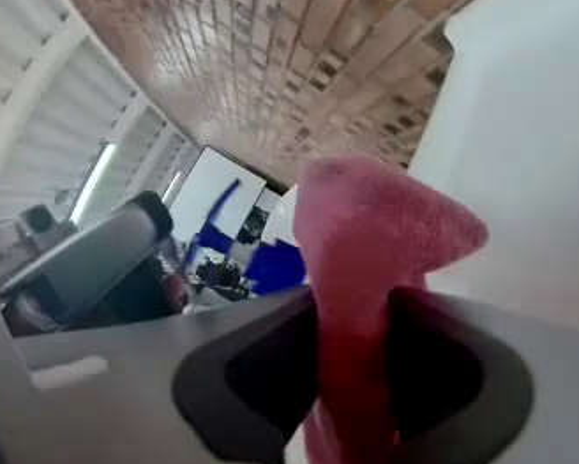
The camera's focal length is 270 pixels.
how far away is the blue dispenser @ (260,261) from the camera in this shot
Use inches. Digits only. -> 5.2
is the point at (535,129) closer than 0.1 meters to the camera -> Nope
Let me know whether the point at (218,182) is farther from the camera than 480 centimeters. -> Nope
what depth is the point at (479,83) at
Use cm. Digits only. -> 21.2
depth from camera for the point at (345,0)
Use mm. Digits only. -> 321
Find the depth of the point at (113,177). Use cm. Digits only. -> 375.8
